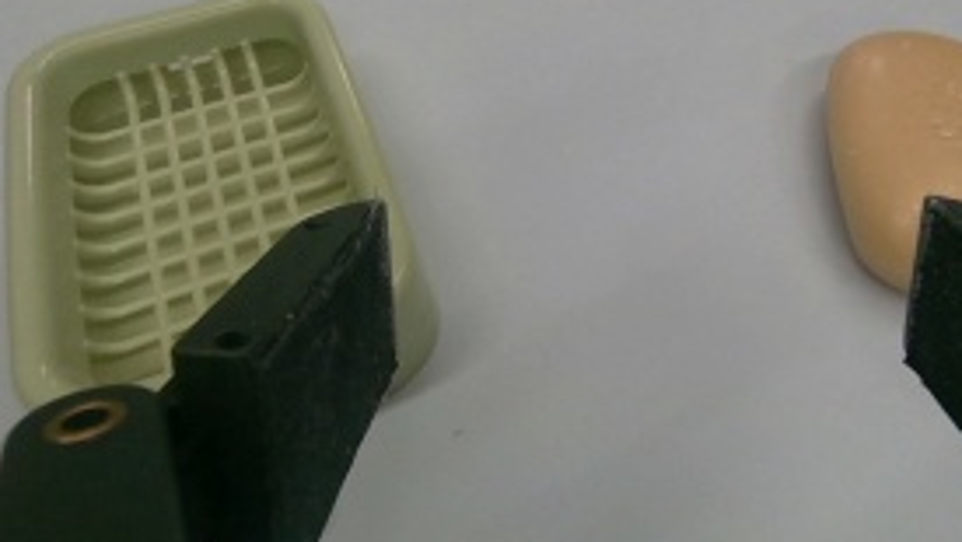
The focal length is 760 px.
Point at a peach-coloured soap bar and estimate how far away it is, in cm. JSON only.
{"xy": [925, 120], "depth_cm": 20.9}
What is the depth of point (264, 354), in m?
0.066
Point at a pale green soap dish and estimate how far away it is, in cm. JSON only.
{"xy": [190, 134], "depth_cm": 21.6}
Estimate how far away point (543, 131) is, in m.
0.235
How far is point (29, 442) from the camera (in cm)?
6.2
